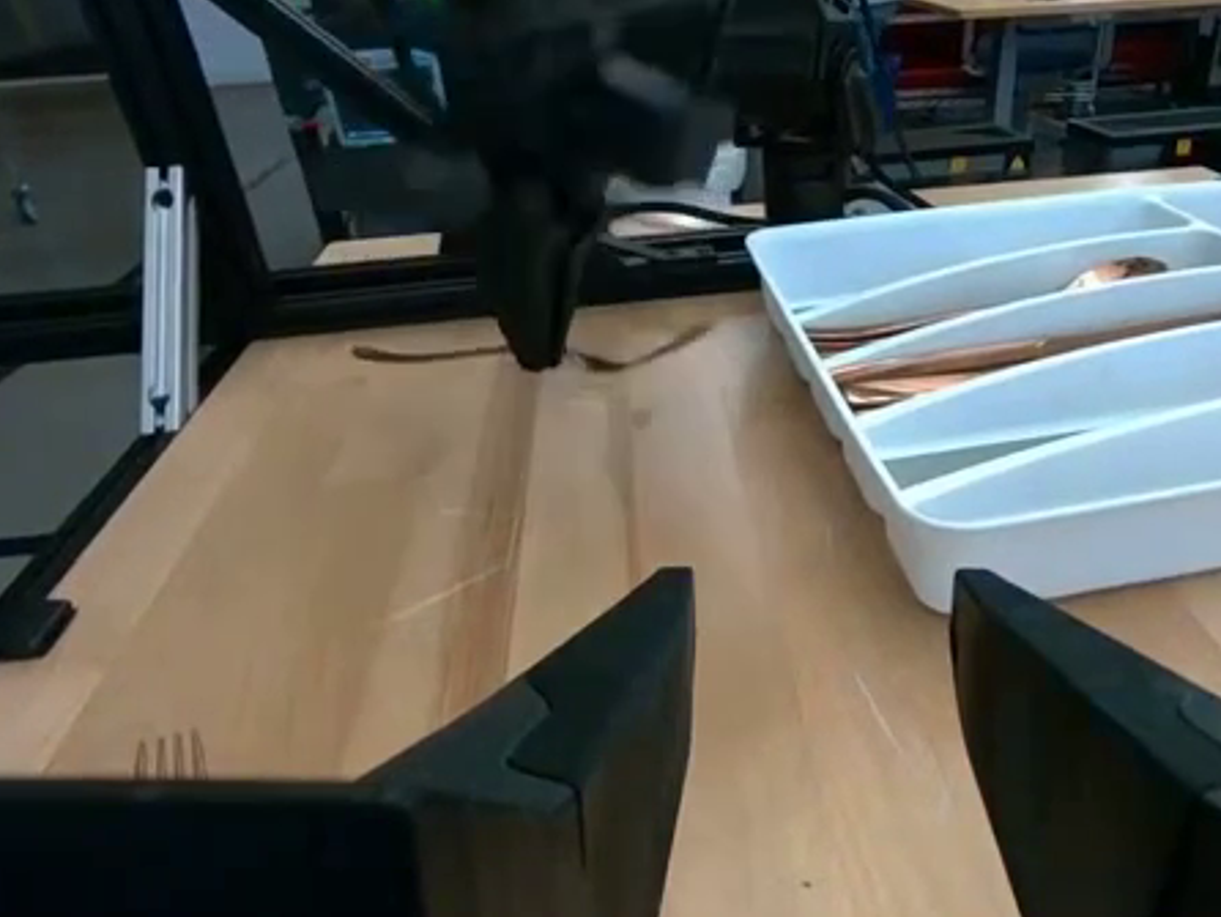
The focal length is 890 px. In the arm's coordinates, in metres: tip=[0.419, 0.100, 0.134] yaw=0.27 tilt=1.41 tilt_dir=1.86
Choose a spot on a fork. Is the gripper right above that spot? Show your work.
Fork: pixel (176, 751)
Spot straight below the gripper: below the image
Offset right in the image ≈ -0.203 m
Offset up in the image ≈ 0.104 m
Image right, in the arm's axes = (cos(yaw), sin(yaw)) = (cos(0.27), sin(0.27)) = (0.964, 0.267)
Image up, in the arm's axes = (-sin(yaw), cos(yaw)) = (-0.267, 0.964)
Move = offset right · image right + offset up · image up = -0.203 · (0.964, 0.267) + 0.104 · (-0.267, 0.964) = (-0.223, 0.046) m
Target = tip + move = (0.419, 0.100) + (-0.223, 0.046) = (0.196, 0.146) m
Distance to move = √((-0.223)² + 0.046²) = 0.228 m
Lined up (within 0.02 m)? 0.228 ≥ 0.02, so no
